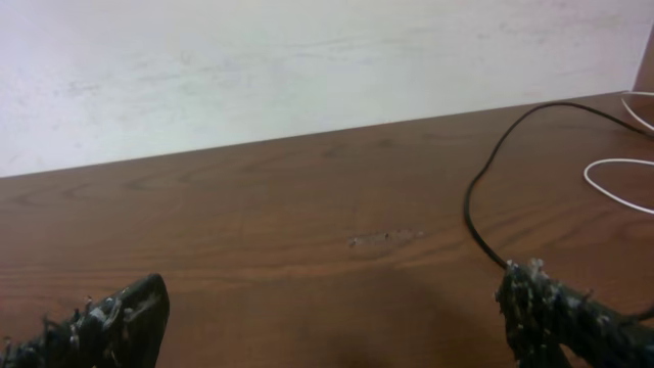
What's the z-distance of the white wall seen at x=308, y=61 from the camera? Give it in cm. 54.8
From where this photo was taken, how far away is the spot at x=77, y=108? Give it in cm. 57.6
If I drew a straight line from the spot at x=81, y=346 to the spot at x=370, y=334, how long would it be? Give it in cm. 23.8
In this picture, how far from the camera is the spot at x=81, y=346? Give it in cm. 6.3
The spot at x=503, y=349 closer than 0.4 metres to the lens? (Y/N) Y
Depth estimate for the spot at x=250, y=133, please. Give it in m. 0.610
